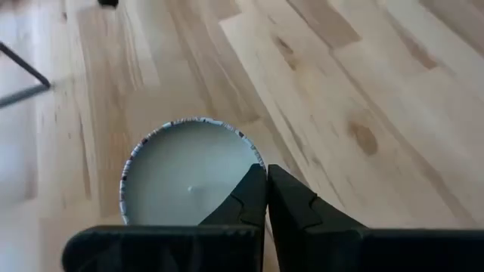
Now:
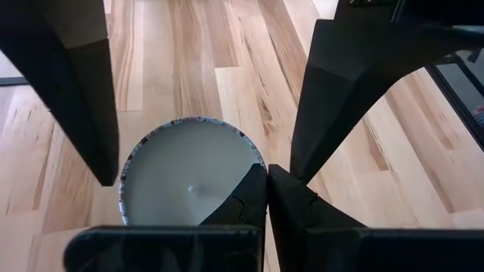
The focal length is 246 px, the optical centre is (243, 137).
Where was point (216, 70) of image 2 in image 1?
[221, 23]
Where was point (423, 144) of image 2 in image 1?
[476, 30]
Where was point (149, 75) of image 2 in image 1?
[156, 48]
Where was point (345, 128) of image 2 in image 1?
moved
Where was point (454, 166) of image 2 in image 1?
out of view
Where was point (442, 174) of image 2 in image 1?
out of view
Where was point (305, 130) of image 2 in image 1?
moved
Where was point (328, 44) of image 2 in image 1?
moved
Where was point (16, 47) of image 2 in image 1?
moved
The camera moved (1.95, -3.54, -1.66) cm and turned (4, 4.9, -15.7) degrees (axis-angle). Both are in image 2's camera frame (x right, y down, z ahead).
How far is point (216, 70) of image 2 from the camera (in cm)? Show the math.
Match in image 1: (221, 23)
Lens distortion: small
Corrected for the turn = (221, 23) rotated by (-4, -4.9, 15.7) degrees = (230, 38)
Shift in y = 38 - 70 = -32 px
Pixels from centre = 38 - 137 = -99 px
Depth = (focal length · move down - pixels from centre · move ahead) / shift = (246 · (-3.54) - (-99) · (-1.66)) / (-32) = (-870.84 - 164.34) / (-32) = -1035.18 / (-32) = 32.3 cm
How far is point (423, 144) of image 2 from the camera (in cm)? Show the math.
Match in image 1: (476, 30)
Lens distortion: small
Corrected for the turn = (476, 30) rotated by (-4, -4.9, 15.7) degrees = (451, 114)
Shift in y = 114 - 144 = -30 px
Pixels from centre = 114 - 137 = -23 px
Depth = (focal length · move down - pixels from centre · move ahead) / shift = (246 · (-3.54) - (-23) · (-1.66)) / (-30) = (-870.84 - 38.18) / (-30) = -909.02 / (-30) = 30.3 cm
